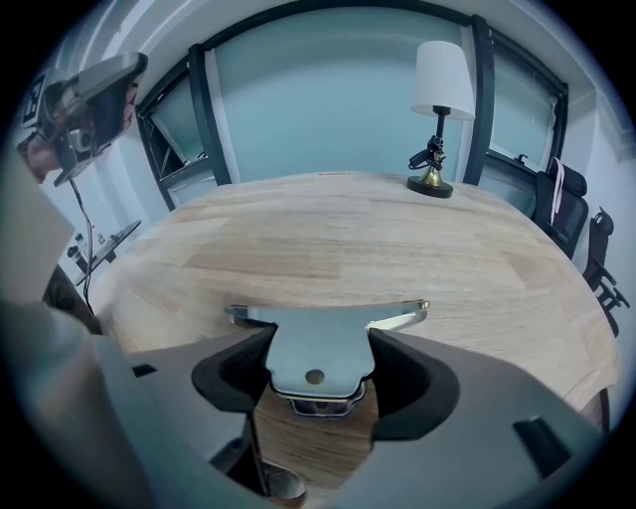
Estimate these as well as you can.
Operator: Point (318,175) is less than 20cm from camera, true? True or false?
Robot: false
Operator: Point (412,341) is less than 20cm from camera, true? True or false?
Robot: true
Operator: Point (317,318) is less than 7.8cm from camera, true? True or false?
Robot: false
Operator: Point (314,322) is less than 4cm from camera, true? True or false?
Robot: false
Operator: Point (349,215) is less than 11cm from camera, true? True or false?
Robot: false
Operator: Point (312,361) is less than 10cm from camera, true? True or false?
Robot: true
